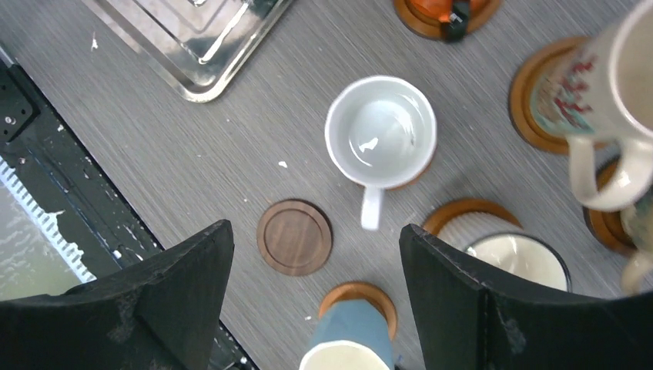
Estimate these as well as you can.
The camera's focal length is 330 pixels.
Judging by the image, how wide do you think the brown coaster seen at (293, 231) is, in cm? 8.7 centimetres
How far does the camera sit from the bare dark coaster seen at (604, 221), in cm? 32.0 centimetres
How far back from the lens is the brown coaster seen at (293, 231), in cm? 38.3 centimetres
